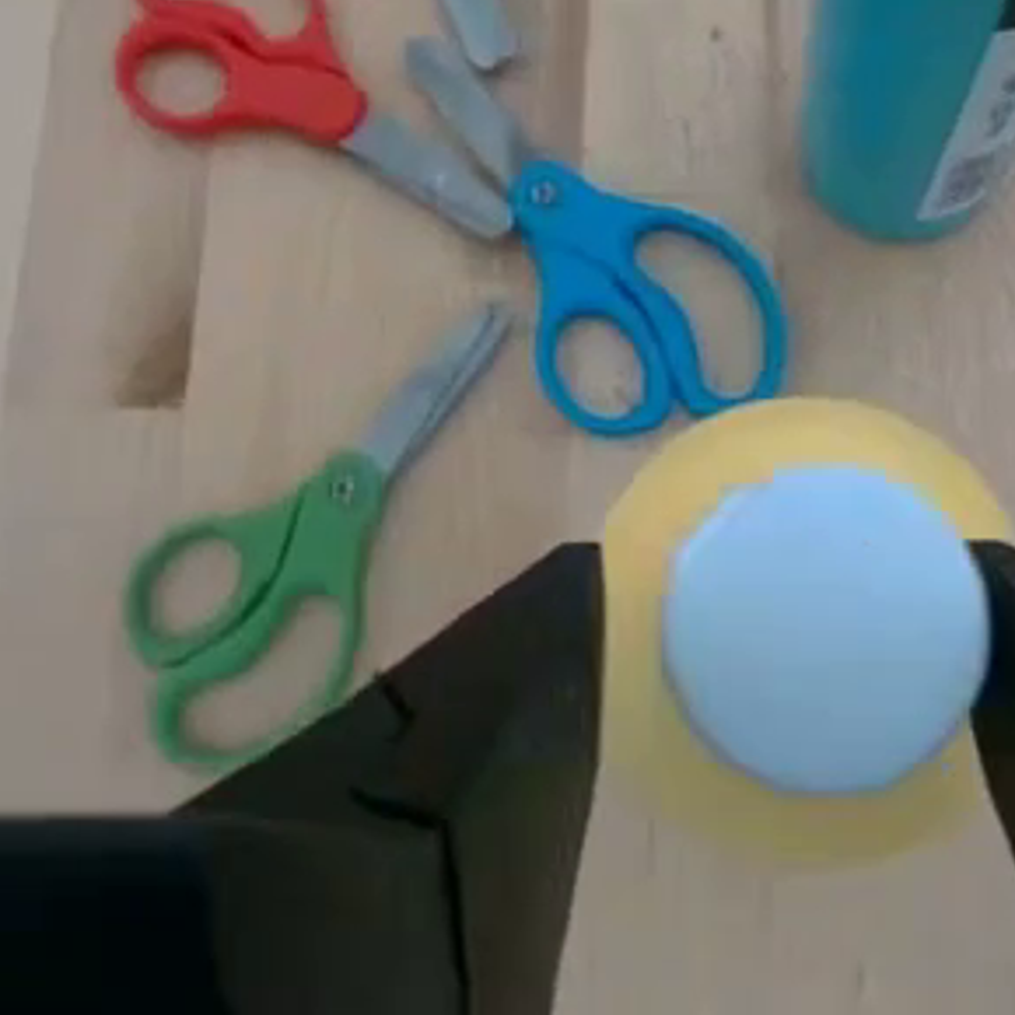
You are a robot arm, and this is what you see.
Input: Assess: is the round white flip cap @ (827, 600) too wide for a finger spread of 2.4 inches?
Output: no
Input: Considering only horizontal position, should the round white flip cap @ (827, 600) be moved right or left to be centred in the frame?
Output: left
